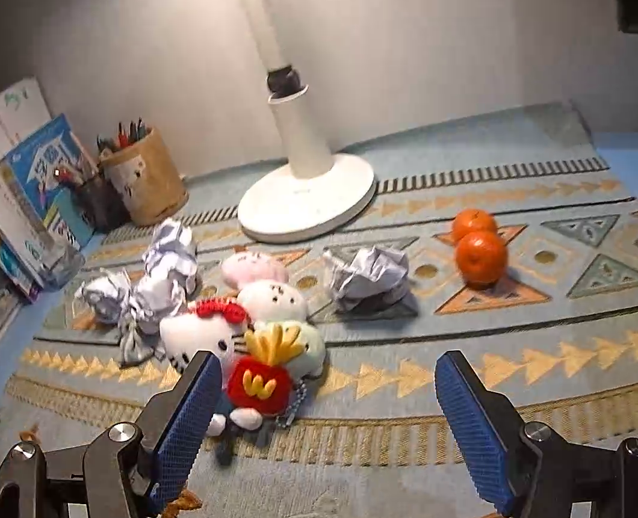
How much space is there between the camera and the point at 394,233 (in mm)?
335

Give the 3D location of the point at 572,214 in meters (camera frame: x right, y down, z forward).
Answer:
(0.234, -0.041, 0.283)

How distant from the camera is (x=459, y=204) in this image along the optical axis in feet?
1.11

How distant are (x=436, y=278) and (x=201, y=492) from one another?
0.23m

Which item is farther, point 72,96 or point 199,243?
point 72,96

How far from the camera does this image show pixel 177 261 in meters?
0.33

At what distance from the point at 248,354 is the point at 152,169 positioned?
351 millimetres

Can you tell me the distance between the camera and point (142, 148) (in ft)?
1.45

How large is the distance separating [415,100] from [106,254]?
18.83 inches

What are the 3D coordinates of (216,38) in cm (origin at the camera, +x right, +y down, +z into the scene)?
(-13.2, -28.2, 40.1)

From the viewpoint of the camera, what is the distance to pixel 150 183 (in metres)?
0.47

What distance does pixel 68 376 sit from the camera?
1.011 ft

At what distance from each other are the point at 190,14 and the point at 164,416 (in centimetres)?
48.0

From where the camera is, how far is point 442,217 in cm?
33.4

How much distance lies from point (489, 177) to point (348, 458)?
1.023 ft

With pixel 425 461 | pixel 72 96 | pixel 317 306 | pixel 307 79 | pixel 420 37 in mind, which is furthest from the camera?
pixel 72 96

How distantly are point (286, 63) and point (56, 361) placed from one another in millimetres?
416

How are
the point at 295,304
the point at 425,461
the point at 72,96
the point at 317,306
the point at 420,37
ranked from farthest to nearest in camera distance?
the point at 72,96
the point at 420,37
the point at 317,306
the point at 295,304
the point at 425,461

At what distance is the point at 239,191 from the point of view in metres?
0.50

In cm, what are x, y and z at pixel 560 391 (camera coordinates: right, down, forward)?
(14.4, 8.0, 17.8)

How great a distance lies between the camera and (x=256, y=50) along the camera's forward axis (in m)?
0.41

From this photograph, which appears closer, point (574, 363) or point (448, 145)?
point (574, 363)

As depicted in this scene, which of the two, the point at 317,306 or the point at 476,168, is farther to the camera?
the point at 476,168
